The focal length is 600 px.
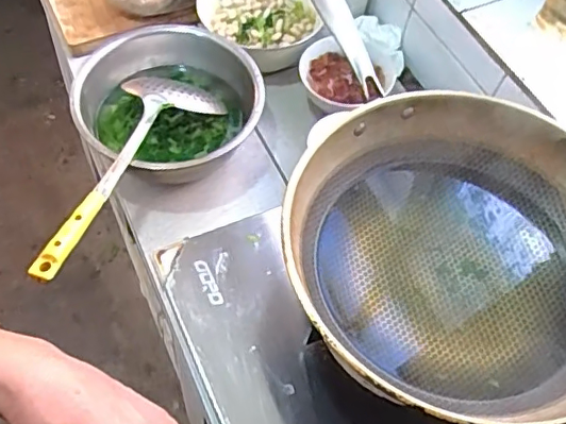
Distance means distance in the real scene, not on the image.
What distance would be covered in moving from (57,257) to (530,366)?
46.4cm

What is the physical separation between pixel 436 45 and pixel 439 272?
1.479ft

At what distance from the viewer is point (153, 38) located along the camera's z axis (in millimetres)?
849

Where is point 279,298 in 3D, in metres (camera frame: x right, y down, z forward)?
(-0.004, 0.093, 0.641)

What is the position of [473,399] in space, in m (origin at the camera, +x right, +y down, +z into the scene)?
(0.160, 0.158, 0.514)

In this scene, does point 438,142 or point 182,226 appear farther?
point 182,226

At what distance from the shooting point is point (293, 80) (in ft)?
3.099

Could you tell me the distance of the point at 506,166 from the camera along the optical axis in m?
0.629

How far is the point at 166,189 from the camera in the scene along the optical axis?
0.813m

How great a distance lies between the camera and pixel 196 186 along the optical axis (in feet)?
2.707

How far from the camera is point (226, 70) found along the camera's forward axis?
0.893 metres

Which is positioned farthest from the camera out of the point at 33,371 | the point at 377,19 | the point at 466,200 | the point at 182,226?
the point at 377,19

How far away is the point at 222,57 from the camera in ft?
2.893

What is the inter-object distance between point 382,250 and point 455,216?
0.088m

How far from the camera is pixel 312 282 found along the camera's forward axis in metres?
0.562

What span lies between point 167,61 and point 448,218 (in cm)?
48.2

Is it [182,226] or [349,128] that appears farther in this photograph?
[182,226]

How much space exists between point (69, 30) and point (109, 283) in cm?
77.0

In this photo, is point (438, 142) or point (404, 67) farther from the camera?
point (404, 67)

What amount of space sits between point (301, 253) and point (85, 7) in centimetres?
62.3

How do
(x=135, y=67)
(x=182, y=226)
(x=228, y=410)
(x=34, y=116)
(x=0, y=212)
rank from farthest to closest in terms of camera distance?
(x=34, y=116) → (x=0, y=212) → (x=135, y=67) → (x=182, y=226) → (x=228, y=410)

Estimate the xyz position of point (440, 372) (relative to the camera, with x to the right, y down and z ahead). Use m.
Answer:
(0.138, 0.141, 0.532)

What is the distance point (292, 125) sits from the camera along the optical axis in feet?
2.960
